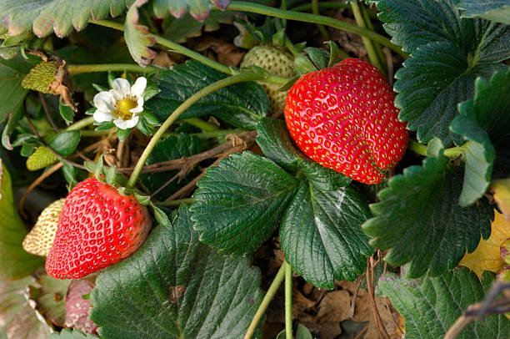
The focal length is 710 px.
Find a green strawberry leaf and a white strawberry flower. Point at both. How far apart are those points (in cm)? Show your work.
Green strawberry leaf: at (286, 202), depth ≈ 26.7 cm
White strawberry flower: at (121, 103), depth ≈ 27.0 cm
Difference across the image ≈ 7.3 cm
Depth difference = 27.0 - 26.7 = 0.3 cm
Distance = √(difference across the image² + depth difference²) = √(7.3² + 0.3²) = 7.3 cm
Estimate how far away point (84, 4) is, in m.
0.24
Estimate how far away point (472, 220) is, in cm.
23.3
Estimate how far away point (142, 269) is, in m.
0.27
